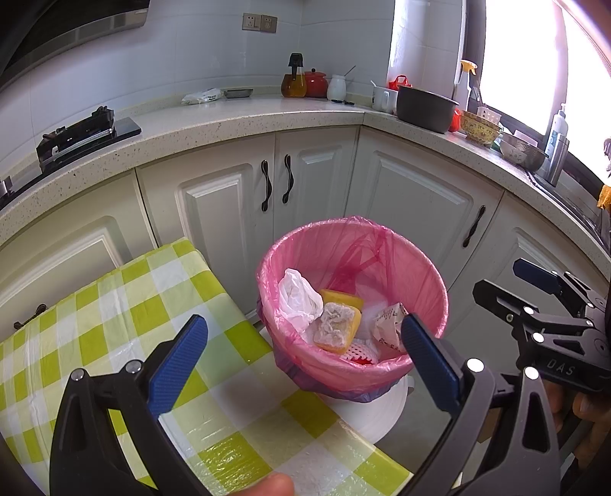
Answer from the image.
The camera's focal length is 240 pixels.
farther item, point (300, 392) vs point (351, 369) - Point (300, 392).
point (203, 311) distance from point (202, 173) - 25.7 cm.
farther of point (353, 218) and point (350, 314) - Point (353, 218).
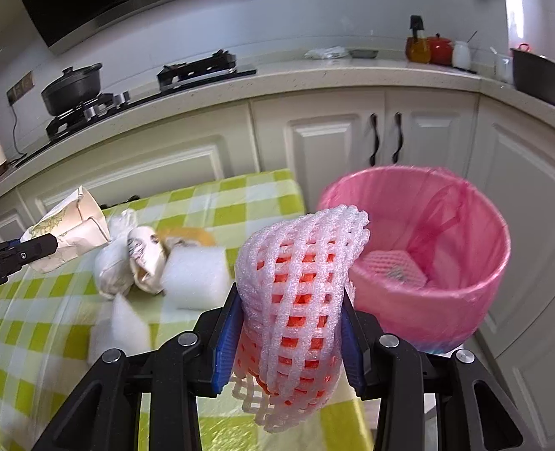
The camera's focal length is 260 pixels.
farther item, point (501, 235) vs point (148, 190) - Point (148, 190).
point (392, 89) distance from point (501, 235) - 40.5 cm.
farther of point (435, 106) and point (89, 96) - Point (89, 96).
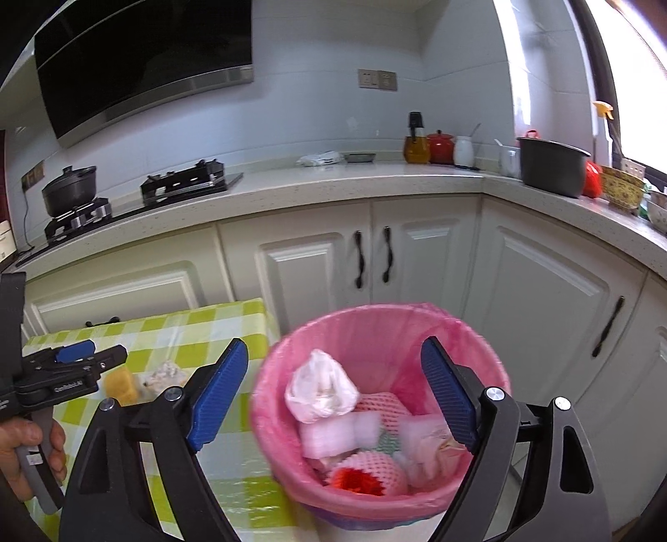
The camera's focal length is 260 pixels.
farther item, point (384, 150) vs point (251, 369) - Point (384, 150).
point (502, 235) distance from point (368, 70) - 86.0 cm.
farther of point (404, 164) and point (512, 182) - Point (404, 164).
